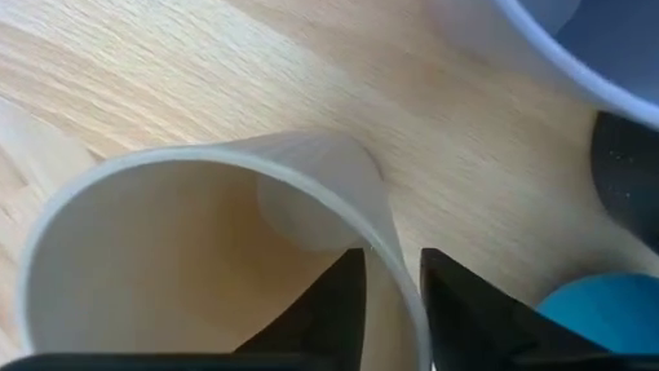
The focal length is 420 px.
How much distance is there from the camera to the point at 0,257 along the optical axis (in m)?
0.278

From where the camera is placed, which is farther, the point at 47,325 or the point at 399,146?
the point at 399,146

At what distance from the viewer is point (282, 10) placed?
0.527 ft

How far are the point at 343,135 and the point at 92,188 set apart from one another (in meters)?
0.106

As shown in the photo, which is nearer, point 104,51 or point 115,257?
point 115,257

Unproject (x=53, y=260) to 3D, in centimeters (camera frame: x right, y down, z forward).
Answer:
(-5.3, 1.5, 8.5)

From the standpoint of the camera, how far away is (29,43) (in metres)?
0.183

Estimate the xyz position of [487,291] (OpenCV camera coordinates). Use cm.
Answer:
(3.0, 2.0, 7.8)

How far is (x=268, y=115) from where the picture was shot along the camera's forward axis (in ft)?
0.567

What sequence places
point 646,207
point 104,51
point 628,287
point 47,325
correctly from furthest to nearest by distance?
point 104,51
point 628,287
point 646,207
point 47,325

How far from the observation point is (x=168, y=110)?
18.0 centimetres

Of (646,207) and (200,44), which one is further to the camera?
(200,44)

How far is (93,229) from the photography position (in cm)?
9.1

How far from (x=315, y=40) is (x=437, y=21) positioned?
1.80 inches

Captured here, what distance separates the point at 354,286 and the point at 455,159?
0.323 feet

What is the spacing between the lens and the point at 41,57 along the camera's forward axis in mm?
184

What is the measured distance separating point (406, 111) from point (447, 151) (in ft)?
0.075

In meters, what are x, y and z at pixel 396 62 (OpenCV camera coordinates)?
(0.025, -0.046, 0.159)

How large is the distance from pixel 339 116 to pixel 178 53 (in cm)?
6.8

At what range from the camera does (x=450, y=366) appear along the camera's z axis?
3.32 inches

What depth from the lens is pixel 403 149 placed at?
0.167 metres

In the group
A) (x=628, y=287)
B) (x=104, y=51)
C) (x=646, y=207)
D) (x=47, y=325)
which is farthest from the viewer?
(x=104, y=51)
